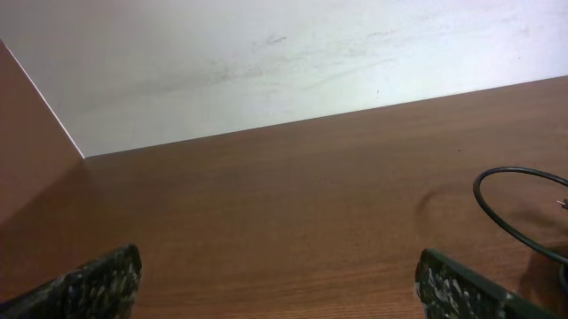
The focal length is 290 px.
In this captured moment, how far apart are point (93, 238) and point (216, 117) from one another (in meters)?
0.331

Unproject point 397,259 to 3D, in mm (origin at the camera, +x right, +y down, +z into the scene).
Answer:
(112, 99, 287)

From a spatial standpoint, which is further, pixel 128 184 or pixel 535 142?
pixel 128 184

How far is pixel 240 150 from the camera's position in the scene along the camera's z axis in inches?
22.43

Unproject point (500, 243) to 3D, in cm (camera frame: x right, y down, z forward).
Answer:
(21.0, 8.1, 27.8)

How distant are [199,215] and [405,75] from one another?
1.545 ft

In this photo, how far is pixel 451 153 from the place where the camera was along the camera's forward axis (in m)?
0.420

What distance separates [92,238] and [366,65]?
559 millimetres

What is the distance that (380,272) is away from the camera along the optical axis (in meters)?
0.278

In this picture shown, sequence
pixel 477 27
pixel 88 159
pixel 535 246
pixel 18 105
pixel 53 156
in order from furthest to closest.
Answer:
pixel 88 159 → pixel 53 156 → pixel 18 105 → pixel 477 27 → pixel 535 246

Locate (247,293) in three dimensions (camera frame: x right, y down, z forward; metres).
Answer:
(-0.038, 0.135, 0.289)

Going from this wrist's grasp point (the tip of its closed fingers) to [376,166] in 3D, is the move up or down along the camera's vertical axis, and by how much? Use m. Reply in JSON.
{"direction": "up", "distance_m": 0.024}

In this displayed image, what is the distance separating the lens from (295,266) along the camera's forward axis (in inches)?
12.01

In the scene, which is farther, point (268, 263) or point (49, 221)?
point (49, 221)

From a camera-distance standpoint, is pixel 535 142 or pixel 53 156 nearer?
pixel 535 142

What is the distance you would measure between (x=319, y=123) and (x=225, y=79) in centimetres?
21.4

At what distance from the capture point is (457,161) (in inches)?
15.77

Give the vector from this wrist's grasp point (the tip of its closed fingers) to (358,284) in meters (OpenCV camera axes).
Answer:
(0.071, 0.085, 0.176)

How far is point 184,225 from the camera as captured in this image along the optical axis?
40.2cm

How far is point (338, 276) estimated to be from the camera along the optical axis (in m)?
0.283

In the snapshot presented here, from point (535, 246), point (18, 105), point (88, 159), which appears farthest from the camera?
point (88, 159)

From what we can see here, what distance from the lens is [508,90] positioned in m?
0.557

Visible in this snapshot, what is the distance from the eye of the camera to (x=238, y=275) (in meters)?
0.310

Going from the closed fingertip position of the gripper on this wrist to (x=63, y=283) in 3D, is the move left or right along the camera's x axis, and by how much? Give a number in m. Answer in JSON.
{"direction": "left", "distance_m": 0.049}

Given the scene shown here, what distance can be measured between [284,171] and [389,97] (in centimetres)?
29.5

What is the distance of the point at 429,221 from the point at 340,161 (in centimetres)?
17.2

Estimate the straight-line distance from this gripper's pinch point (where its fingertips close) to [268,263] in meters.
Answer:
0.234
